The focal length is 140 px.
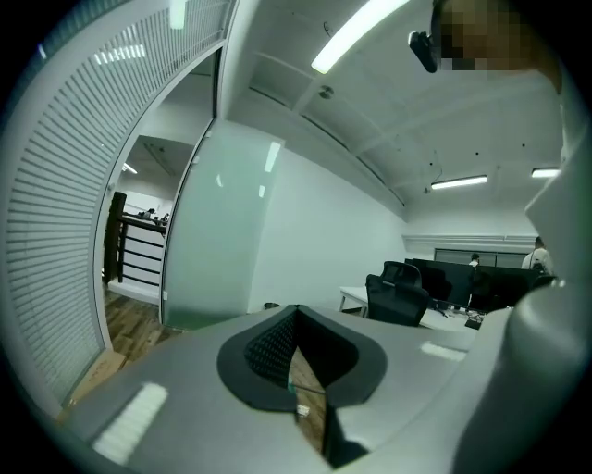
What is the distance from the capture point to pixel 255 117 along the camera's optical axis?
186.7 centimetres

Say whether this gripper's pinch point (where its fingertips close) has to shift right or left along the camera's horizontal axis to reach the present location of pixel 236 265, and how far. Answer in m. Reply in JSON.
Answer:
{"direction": "left", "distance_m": 0.605}

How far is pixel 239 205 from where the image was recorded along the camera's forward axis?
4.422 feet

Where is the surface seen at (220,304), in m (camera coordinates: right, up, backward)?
(-0.763, -0.689, -1.241)

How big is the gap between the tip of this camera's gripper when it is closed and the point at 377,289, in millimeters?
1075

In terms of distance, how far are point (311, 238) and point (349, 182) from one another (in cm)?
143.7

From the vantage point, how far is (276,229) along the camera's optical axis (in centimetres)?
185.9

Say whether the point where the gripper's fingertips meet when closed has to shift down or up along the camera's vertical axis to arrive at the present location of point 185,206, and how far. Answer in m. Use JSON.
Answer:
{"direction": "up", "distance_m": 0.344}

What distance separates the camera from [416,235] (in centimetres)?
312.7

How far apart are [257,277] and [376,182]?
352.1 centimetres

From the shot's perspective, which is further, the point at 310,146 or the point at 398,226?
the point at 398,226

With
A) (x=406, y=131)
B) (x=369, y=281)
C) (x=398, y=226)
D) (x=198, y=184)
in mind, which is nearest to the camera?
(x=369, y=281)

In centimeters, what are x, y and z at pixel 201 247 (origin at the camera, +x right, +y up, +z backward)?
(-91.3, -10.6, -119.8)

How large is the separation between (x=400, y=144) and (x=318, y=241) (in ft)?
8.83

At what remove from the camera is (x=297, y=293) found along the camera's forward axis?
1971 millimetres

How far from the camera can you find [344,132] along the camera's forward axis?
2.50 meters

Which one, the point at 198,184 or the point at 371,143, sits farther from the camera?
the point at 371,143

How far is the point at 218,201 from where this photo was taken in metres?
1.26

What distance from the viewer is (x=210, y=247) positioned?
1.23 metres

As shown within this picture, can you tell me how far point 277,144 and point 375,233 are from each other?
258.2 cm

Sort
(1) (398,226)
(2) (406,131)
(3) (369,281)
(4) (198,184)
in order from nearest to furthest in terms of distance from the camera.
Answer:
(3) (369,281) → (4) (198,184) → (2) (406,131) → (1) (398,226)

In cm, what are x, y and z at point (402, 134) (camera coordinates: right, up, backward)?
(206.9, 196.9, -191.4)

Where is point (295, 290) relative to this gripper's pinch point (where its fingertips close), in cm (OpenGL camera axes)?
(-0.5, -73.2, -185.0)

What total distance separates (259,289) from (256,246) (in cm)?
67.0

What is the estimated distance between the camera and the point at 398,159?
2562 millimetres

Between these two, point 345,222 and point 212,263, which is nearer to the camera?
point 212,263

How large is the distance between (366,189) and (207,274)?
3.35 m
